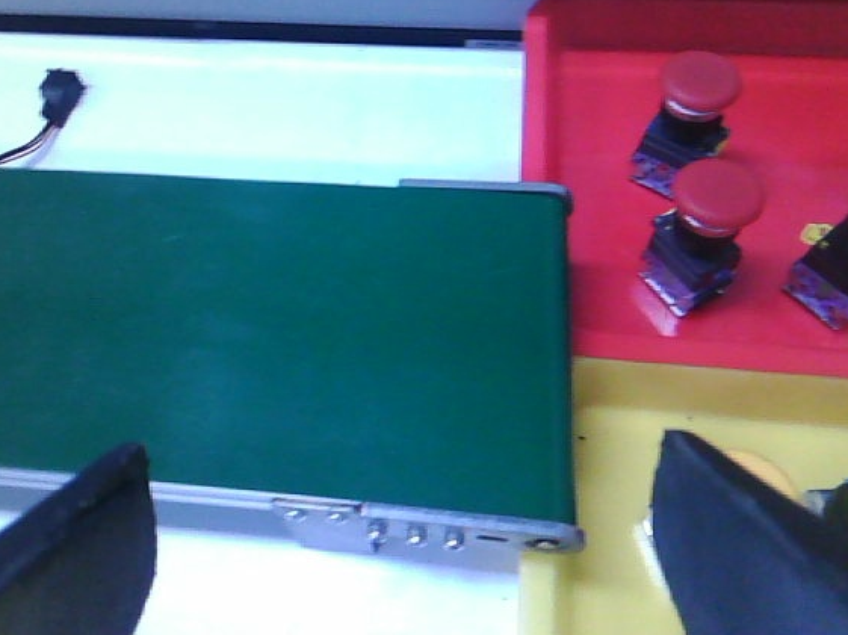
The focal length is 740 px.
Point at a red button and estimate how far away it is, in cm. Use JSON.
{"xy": [700, 80], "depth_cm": 35.7}
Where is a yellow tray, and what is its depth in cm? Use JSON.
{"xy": [596, 611], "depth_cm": 31.1}
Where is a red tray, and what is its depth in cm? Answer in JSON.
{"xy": [807, 120], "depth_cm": 43.8}
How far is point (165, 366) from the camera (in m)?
0.304
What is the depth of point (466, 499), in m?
0.270
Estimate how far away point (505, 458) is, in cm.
27.7
